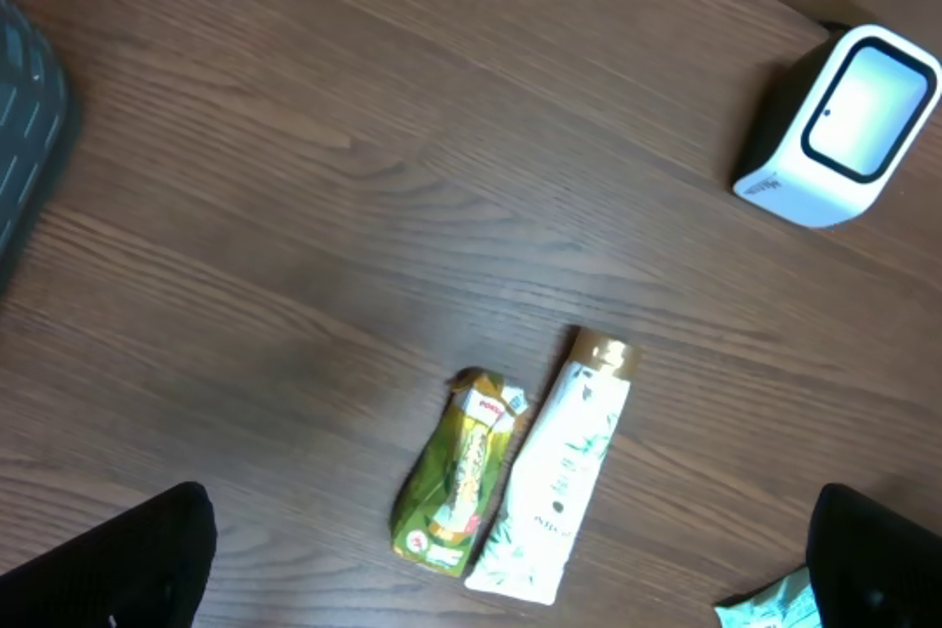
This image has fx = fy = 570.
Operator: What size is the green pouch @ (x=456, y=475) along its longest edge? Reply in plain English.
Robot: It's about 6in long.
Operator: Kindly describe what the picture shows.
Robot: The picture shows a downward view of a brown wood-grain surface holding several packaged items and a white device, with black gripper fingers at the lower left and right edges.
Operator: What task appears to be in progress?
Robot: Possibly picking up tabletop items.
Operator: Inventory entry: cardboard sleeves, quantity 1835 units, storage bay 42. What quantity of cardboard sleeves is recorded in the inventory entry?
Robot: The recorded quantity is 1835 units.
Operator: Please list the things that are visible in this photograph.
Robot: The photograph shows a green carton, a white tube with a gold cap, a white device with a black-rimmed window, part of a dark green-grey basket, part of a pale green packet, and two black gripper fingers above a brown wood-grain surface.
